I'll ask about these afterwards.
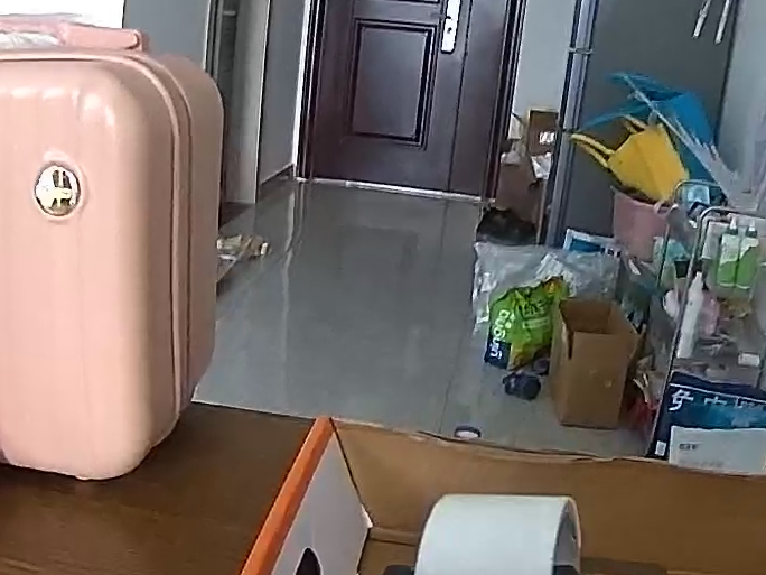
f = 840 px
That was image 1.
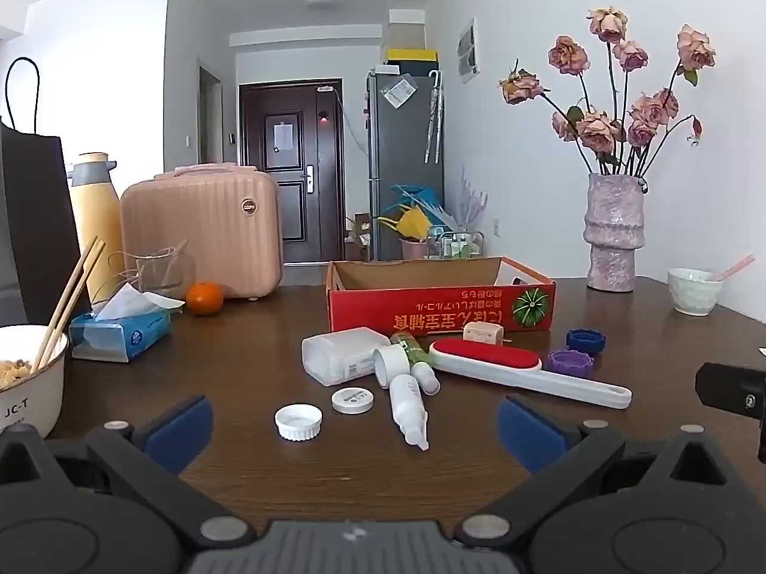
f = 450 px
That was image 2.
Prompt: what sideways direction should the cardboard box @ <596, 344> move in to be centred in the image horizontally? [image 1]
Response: left

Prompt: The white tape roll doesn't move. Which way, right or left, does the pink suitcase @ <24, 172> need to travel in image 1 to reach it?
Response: right

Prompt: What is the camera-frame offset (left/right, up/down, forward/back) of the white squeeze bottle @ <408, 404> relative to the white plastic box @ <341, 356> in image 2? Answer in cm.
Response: 6.2 to the right; 3.0 down; 8.7 back

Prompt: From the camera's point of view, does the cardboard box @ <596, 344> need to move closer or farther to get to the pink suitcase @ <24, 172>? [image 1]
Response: closer

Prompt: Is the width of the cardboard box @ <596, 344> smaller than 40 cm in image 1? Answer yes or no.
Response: Yes.

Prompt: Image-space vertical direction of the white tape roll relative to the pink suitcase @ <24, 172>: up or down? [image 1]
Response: down

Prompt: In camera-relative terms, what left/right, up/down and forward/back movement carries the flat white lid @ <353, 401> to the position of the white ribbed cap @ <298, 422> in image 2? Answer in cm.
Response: 4.8 to the left; 0.7 down; 4.9 back

